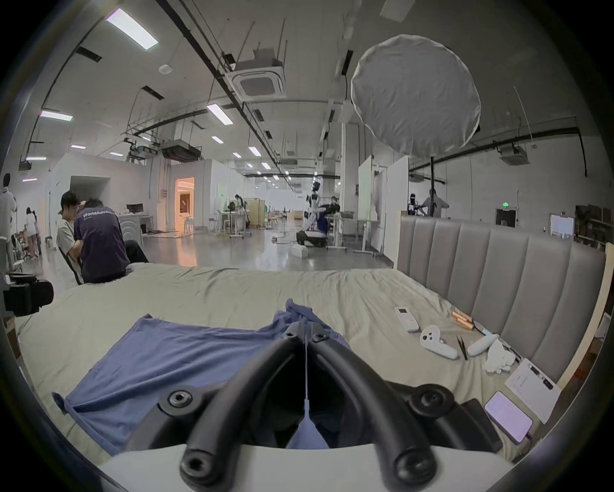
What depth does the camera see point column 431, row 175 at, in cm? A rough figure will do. 119
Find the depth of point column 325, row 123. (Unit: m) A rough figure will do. 5.54
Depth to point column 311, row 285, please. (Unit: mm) 844
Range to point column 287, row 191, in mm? 6874
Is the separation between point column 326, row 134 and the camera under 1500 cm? Yes
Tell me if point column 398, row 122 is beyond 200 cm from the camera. No
